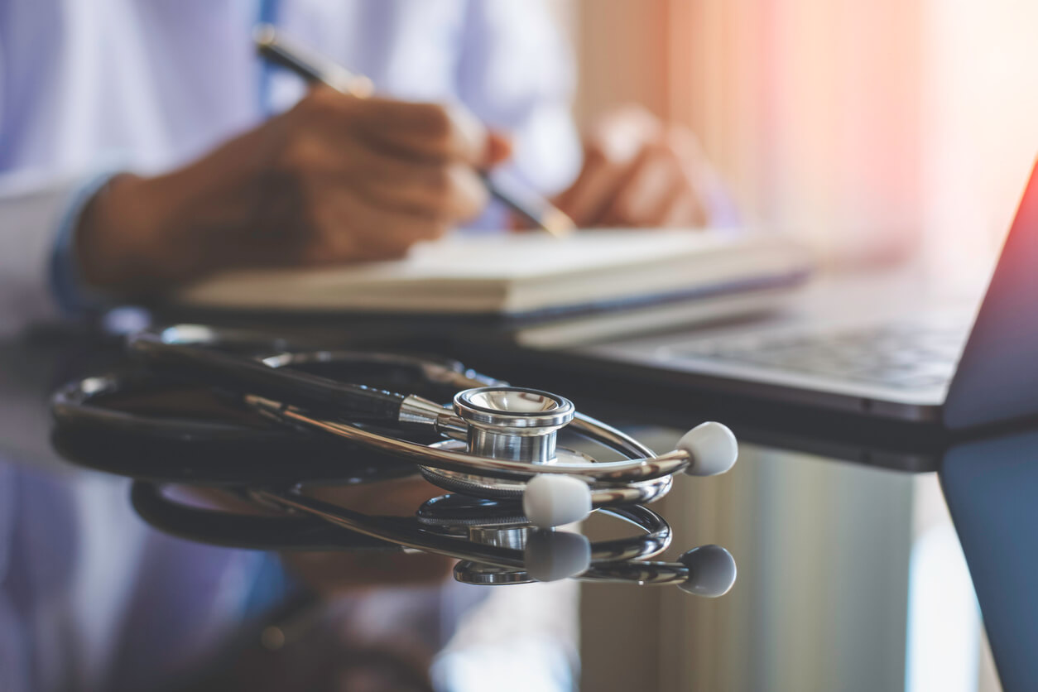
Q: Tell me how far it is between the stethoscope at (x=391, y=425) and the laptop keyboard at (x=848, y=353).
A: 9.3 inches.
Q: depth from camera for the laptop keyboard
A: 24.9 inches.
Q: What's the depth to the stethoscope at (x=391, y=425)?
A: 19.5 inches.
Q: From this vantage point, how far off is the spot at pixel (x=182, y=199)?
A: 35.8 inches.
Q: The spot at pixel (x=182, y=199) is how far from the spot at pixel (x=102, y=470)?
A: 15.9 inches.
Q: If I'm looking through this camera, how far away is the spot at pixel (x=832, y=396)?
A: 22.1 inches.
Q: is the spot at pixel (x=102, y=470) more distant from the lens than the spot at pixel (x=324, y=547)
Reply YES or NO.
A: YES.
